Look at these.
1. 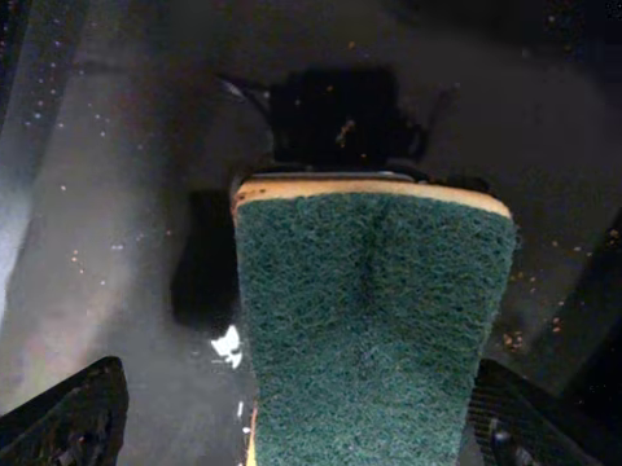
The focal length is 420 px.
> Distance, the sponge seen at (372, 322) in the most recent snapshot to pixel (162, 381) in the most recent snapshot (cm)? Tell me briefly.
Approximately 7.3cm.
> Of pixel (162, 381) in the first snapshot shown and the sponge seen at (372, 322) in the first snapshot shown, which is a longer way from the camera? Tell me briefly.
Farther: pixel (162, 381) in the first snapshot shown
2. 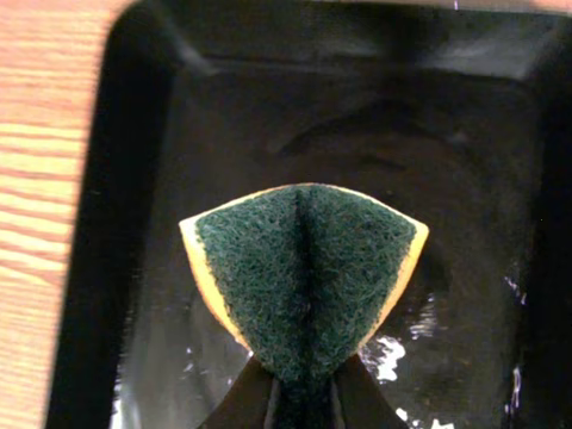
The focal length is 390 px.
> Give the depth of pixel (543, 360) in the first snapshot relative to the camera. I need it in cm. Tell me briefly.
Around 11.8cm.
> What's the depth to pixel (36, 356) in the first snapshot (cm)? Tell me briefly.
Depth: 12.1cm.
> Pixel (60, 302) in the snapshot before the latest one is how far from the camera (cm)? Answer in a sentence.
It's roughly 11.6cm from the lens.
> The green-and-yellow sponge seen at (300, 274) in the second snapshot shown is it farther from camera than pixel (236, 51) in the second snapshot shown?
No.
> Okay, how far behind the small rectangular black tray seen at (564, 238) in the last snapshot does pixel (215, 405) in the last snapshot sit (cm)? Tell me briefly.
by 3.7cm
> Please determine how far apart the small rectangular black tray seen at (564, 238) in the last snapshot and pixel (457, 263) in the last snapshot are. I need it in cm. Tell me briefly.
4.0cm or so.
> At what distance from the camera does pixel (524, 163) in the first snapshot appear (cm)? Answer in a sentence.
Pixel (524, 163) in the first snapshot sits about 10.3cm away.
